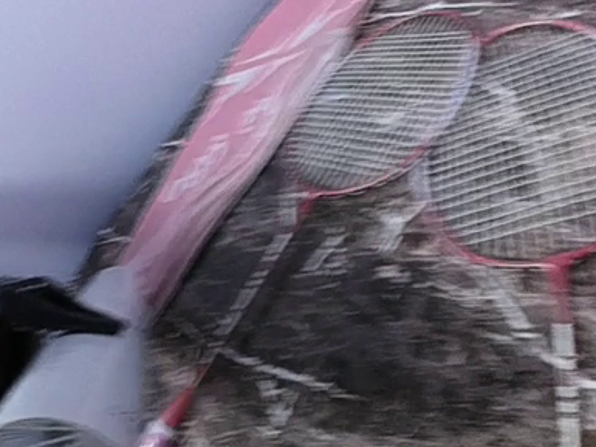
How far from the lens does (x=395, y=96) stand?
1.613 ft

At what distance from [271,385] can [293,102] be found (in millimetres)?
316

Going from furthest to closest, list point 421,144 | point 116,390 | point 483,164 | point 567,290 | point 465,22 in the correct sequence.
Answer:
point 465,22
point 421,144
point 483,164
point 567,290
point 116,390

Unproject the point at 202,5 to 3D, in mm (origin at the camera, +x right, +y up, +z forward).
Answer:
(-149, 353, 797)

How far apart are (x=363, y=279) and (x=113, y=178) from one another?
519 mm

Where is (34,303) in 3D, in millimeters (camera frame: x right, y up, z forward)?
(-149, -44, 273)

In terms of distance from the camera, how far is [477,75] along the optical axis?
441mm

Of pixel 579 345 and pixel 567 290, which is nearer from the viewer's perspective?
pixel 579 345

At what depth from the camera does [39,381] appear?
0.202m

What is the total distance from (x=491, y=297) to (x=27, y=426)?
28.1 cm

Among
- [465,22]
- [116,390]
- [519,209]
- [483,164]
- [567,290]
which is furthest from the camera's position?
[465,22]

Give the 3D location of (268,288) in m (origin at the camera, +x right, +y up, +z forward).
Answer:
(-0.026, -0.058, 0.469)

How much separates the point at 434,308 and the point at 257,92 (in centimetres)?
40.6

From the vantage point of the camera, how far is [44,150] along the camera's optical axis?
71.2cm

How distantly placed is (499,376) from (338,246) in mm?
184

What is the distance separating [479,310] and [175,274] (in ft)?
1.115

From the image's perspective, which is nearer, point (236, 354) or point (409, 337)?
point (409, 337)

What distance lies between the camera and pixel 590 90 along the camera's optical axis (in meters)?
0.357

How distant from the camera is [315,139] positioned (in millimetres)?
534

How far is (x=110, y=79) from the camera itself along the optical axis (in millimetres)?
744

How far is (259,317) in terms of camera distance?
456mm

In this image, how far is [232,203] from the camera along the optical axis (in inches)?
22.37

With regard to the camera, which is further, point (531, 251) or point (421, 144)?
point (421, 144)
